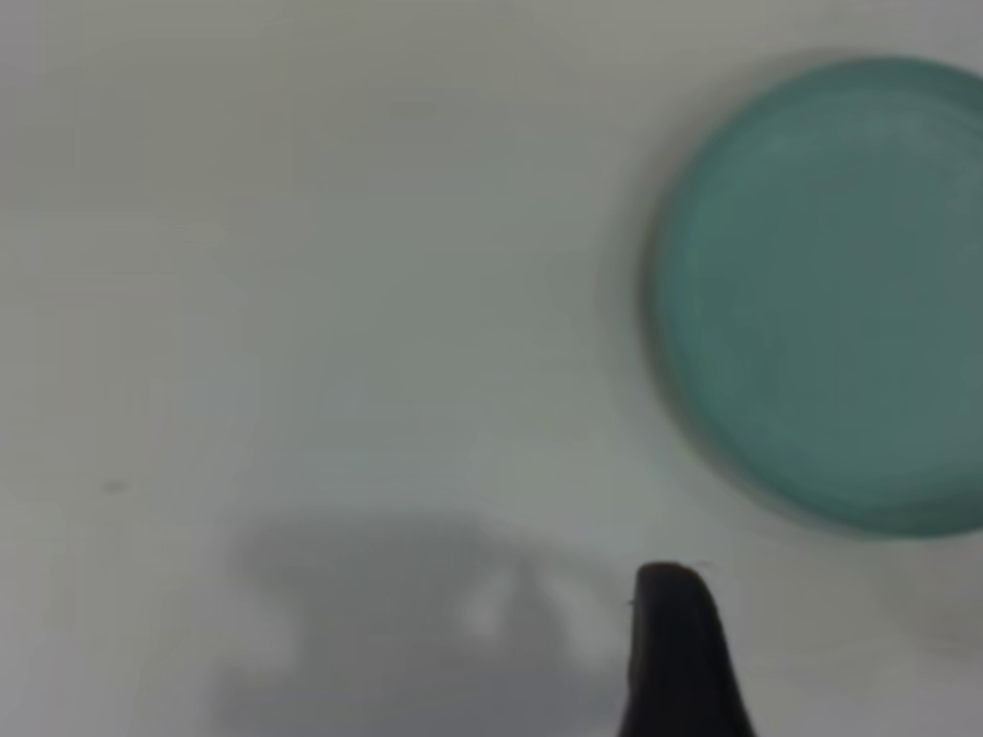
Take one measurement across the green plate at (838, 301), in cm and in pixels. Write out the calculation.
True size ≈ 20.3 cm
Edge pixels: (838, 65), (838, 520)
Apparent size = 520 - 65 = 455 px
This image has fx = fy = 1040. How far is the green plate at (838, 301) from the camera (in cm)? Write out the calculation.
Distance from the camera = focal length * true size / apparent size = 1040 * 20.3 / 455 = 46.4 cm
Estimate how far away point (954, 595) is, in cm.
43.4
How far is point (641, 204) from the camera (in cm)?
45.8
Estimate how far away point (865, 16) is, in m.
0.48
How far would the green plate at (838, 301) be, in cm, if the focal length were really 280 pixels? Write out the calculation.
Distance from the camera = focal length * true size / apparent size = 280 * 20.3 / 455 = 12.5 cm
